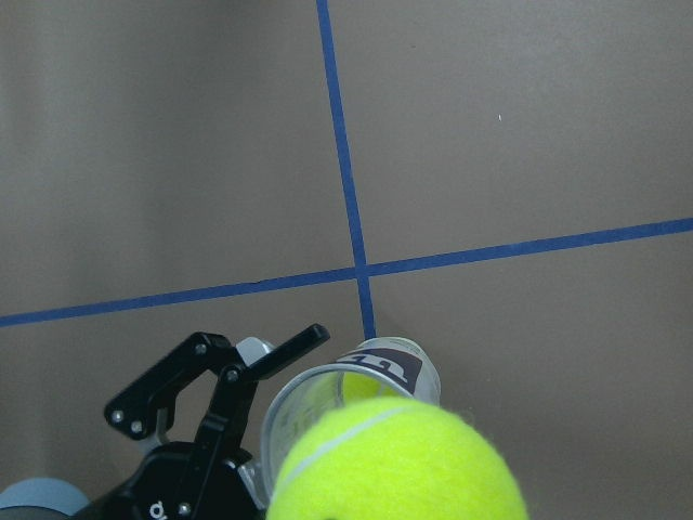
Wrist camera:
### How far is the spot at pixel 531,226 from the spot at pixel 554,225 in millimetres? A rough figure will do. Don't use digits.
eighteen millimetres

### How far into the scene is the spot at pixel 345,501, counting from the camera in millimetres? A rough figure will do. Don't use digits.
one hundred eighteen millimetres

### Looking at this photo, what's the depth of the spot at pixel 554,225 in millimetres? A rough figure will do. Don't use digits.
three hundred ninety-eight millimetres

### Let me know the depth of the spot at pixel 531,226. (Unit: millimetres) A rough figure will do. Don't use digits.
four hundred two millimetres

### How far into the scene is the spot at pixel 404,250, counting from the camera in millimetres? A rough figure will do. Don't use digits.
four hundred nineteen millimetres

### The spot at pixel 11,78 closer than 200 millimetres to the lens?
nope

